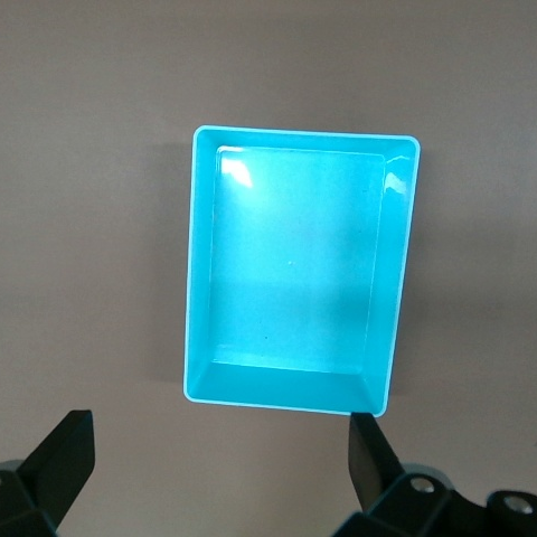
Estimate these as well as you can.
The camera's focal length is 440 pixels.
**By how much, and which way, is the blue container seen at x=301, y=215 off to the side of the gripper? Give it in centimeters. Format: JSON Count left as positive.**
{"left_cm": -7.9}

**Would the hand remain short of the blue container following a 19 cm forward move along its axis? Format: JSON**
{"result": true}

